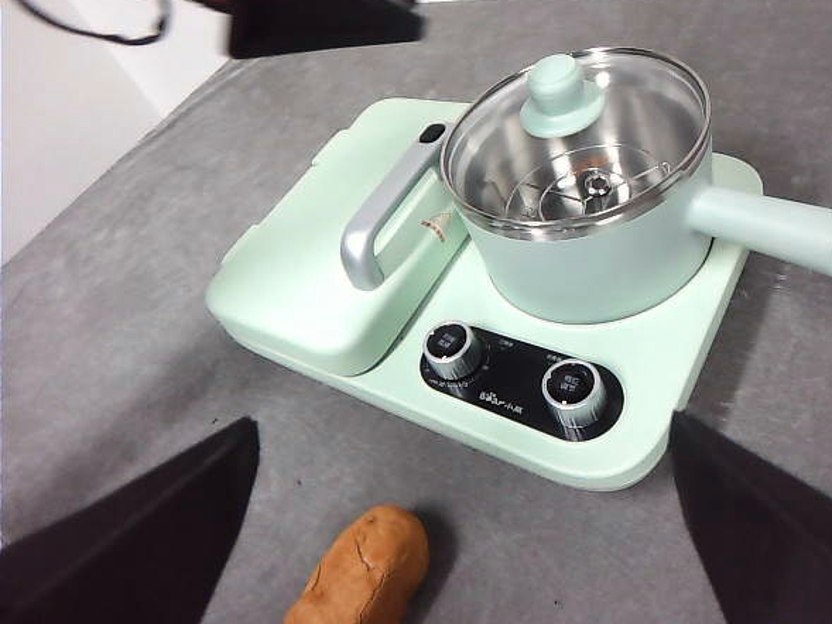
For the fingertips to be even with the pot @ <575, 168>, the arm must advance 26.3 centimeters.
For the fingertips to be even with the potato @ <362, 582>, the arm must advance 15.7 centimeters.
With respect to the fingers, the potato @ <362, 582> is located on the left.
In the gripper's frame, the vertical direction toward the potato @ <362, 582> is down.
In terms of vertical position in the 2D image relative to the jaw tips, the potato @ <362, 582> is further down.
